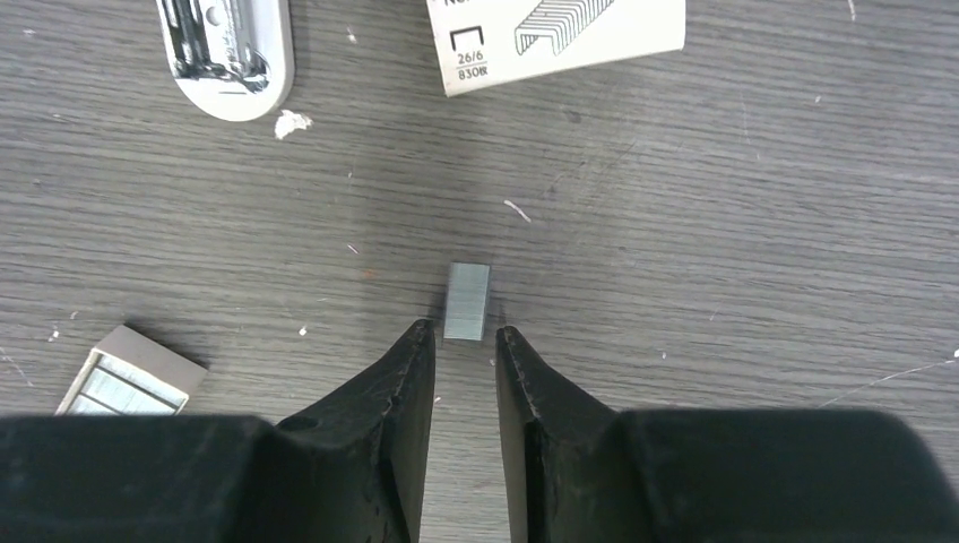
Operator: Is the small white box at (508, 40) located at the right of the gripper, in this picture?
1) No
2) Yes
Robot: 2
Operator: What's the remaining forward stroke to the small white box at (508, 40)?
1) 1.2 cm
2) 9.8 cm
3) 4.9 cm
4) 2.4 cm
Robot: 4
